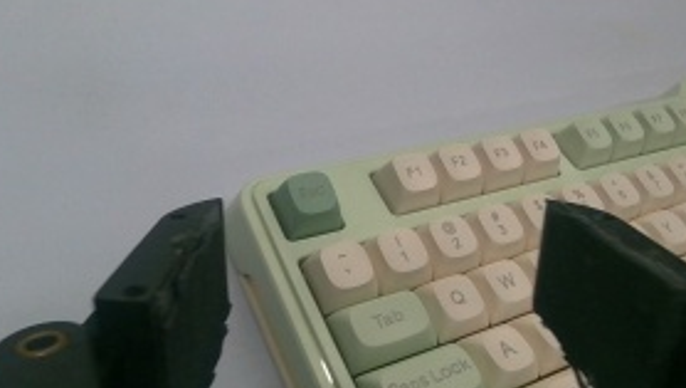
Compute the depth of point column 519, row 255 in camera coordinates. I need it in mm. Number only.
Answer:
172
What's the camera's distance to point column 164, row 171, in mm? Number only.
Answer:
215
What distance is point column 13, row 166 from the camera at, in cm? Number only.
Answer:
20.2
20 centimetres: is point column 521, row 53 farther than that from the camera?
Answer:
yes
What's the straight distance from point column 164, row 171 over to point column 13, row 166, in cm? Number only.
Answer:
5.6
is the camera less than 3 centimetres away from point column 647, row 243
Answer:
no
